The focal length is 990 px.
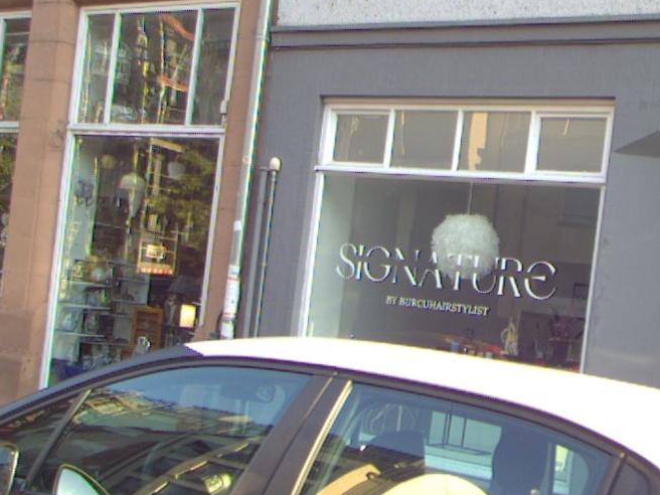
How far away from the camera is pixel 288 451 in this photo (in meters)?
3.88

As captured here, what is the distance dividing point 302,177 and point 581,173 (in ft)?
7.19

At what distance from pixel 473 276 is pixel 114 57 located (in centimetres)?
405

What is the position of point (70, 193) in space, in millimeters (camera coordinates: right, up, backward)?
(-2307, 450, -9574)

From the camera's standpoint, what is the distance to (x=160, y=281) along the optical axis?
42.8 ft

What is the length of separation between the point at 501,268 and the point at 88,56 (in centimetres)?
487

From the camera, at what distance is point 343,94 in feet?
25.0

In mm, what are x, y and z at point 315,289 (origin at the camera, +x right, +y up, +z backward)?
(-95, -317, -7833)

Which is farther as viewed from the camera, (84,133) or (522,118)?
(84,133)

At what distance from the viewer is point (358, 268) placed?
746 centimetres

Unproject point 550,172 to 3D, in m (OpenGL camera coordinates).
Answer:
(1.50, 0.49, -6.64)

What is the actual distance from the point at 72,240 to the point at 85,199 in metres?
0.40

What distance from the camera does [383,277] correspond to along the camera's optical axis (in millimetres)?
8911

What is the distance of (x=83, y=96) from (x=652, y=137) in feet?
18.2

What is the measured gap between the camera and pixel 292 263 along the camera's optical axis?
25.2 feet

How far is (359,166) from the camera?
7.56 meters

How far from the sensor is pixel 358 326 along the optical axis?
8605 millimetres

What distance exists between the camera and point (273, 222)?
7858 mm

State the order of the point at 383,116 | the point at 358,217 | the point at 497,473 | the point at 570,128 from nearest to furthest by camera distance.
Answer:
the point at 497,473, the point at 570,128, the point at 383,116, the point at 358,217

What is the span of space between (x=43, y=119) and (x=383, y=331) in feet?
11.7

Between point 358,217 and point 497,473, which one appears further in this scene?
point 358,217

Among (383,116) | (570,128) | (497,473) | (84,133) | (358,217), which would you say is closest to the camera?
(497,473)
